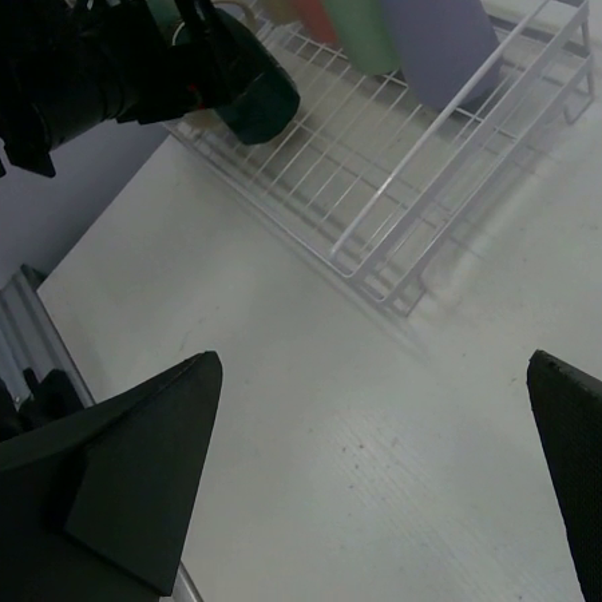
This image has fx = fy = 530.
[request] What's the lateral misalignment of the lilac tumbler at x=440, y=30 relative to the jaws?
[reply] Maybe 49 millimeters to the right.
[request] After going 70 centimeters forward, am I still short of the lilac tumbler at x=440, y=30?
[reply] Nope
